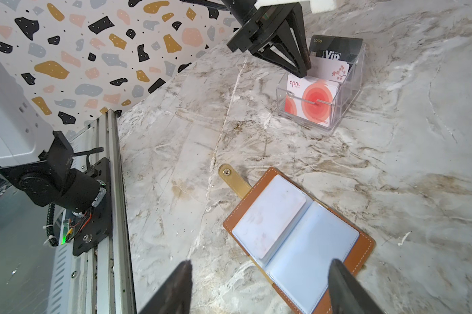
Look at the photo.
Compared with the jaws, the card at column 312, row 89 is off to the right.
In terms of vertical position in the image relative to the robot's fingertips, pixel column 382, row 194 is further up.
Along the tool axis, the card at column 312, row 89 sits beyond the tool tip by 26.9 centimeters.
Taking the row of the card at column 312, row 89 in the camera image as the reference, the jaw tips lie below it.
